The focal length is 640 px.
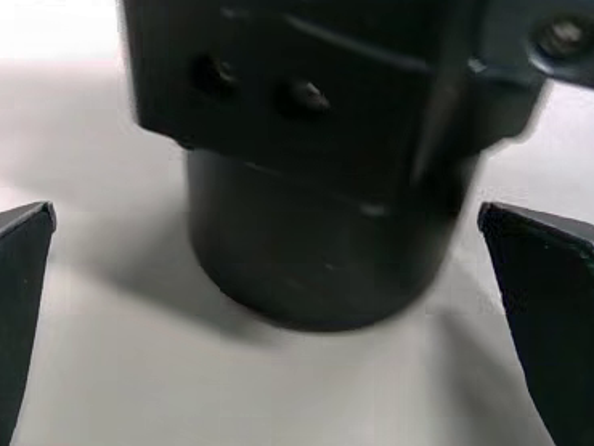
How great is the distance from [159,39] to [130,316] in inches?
2.02

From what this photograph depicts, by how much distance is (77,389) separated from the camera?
0.307ft

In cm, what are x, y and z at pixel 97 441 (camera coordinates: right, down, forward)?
(-2.9, 3.1, 8.9)

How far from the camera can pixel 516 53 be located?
2.56 inches

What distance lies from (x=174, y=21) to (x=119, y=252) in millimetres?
54

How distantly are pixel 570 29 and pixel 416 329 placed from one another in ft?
0.186

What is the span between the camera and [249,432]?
0.093 meters

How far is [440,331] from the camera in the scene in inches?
4.20

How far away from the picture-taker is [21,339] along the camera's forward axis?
80 millimetres

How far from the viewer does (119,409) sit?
0.092m

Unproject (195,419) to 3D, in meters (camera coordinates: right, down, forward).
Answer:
(-0.015, 0.029, 0.093)

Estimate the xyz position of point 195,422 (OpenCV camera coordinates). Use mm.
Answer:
(-15, 29, 93)

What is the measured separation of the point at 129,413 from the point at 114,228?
0.033 metres

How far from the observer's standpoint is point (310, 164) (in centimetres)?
7.1

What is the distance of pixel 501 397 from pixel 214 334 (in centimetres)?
4.5

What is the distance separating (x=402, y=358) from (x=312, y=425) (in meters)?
0.018

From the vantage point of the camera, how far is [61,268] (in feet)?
0.345

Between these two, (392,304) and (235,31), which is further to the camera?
(392,304)

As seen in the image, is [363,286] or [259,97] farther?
[363,286]

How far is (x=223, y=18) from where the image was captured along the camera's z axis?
63 millimetres
